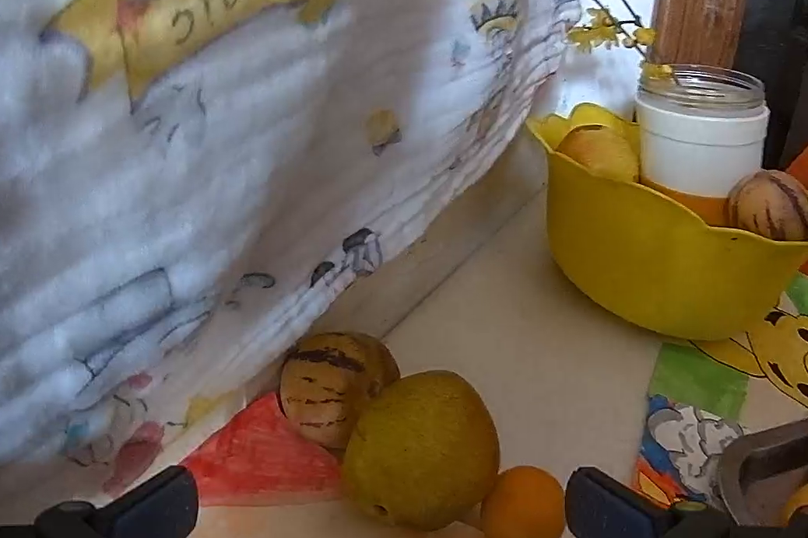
Question: How wide is the big yellow fruit located at column 422, row 453, for grasping purposes, in inches?
Answer: 2.1 inches.

Question: What's the straight distance from the white jar located at column 703, row 120 over to the big yellow fruit located at column 422, row 453, in inches?
Answer: 9.0 inches.

